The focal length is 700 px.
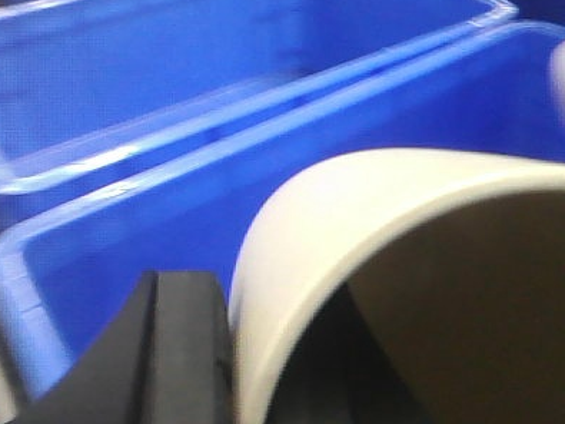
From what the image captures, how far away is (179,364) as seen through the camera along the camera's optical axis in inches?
3.72

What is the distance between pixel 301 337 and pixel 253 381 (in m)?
0.014

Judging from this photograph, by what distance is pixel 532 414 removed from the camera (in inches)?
5.92

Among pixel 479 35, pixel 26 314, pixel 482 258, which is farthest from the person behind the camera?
pixel 479 35

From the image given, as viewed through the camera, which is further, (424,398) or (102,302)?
(102,302)

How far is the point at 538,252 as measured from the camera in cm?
14.5

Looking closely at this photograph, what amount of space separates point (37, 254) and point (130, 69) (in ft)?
1.323

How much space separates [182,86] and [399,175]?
69.5 cm

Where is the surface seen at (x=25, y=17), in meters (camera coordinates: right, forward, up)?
(-0.245, 0.646, 0.184)

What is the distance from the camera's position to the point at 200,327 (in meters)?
0.103

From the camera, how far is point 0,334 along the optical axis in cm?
54.1

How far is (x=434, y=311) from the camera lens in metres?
0.173

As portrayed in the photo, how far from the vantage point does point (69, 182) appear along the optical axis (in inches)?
16.44

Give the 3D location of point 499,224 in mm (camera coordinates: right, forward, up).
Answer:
(45, 151, -2)

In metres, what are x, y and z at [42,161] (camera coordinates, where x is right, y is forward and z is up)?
(-0.248, 0.714, 0.052)

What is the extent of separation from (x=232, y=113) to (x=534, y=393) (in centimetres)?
34.1

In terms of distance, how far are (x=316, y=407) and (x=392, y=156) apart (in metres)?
0.058

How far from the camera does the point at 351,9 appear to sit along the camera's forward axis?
734 mm

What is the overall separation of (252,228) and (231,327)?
0.046 meters

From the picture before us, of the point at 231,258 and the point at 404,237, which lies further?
the point at 231,258

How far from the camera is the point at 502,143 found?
582 mm

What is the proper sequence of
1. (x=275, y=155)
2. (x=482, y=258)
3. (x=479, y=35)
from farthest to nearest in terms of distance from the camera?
(x=479, y=35) > (x=275, y=155) > (x=482, y=258)

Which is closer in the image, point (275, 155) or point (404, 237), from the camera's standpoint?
point (404, 237)
